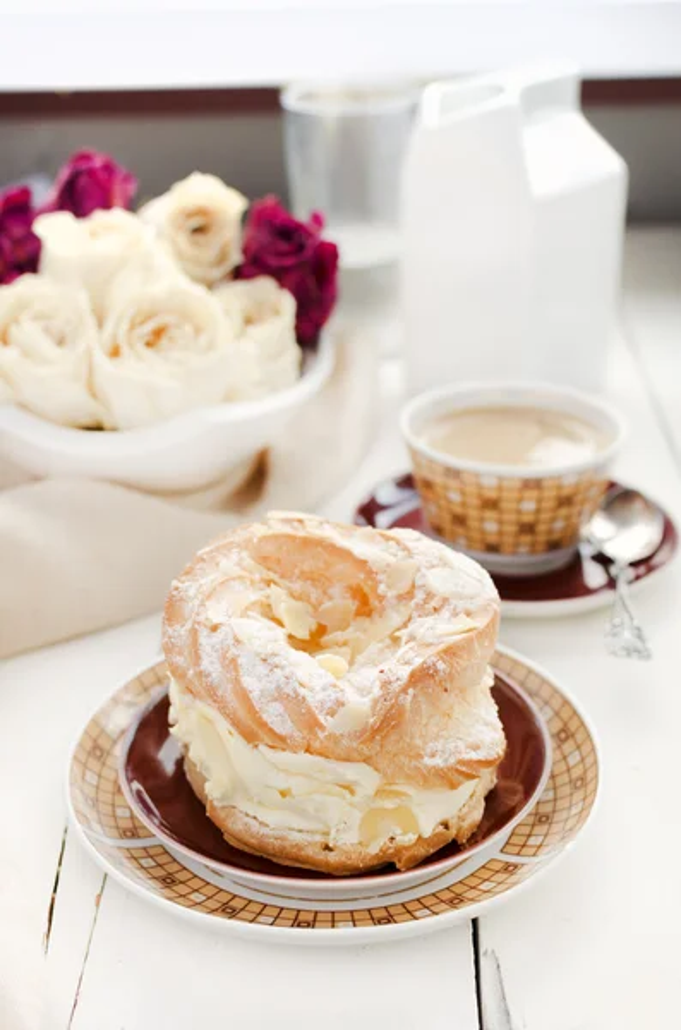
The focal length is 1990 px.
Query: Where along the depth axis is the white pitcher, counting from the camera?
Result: 1.021 meters
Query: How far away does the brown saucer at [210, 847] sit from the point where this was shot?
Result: 0.683 meters
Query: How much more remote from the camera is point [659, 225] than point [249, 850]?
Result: 0.722 meters
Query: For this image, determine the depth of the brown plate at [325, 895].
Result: 0.665 meters
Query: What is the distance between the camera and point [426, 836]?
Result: 0.672 meters
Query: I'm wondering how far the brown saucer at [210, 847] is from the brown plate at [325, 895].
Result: 0.045 meters
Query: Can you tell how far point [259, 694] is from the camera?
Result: 0.669 meters
